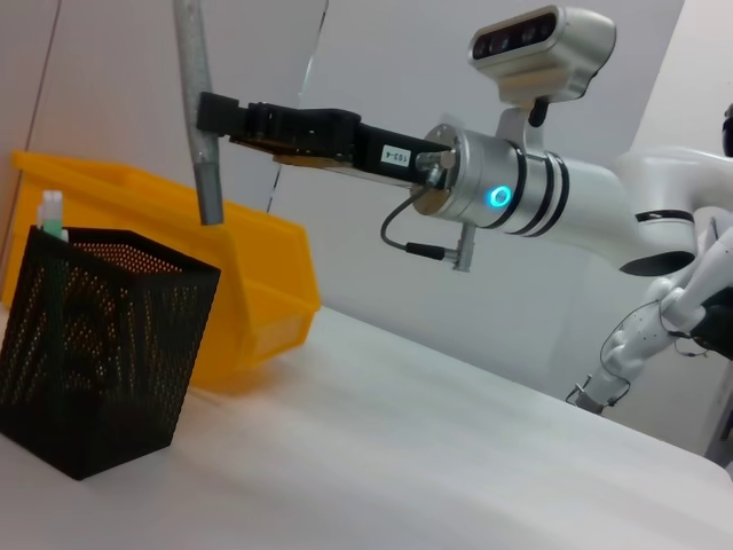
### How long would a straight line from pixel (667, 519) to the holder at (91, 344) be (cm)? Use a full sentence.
A string stretched from pixel (667, 519) to the holder at (91, 344) would measure 44.6 cm.

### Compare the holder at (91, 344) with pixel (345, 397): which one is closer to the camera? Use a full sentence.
Checking the holder at (91, 344) against pixel (345, 397), the one with less depth is the holder at (91, 344).

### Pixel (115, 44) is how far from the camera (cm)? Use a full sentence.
The depth of pixel (115, 44) is 58.3 cm.

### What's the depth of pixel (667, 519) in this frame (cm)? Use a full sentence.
Pixel (667, 519) is at a depth of 54.3 cm.

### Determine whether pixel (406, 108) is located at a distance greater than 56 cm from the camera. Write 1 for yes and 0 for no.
1

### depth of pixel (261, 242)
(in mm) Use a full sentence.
Relative to the camera, pixel (261, 242) sits at a depth of 607 mm.

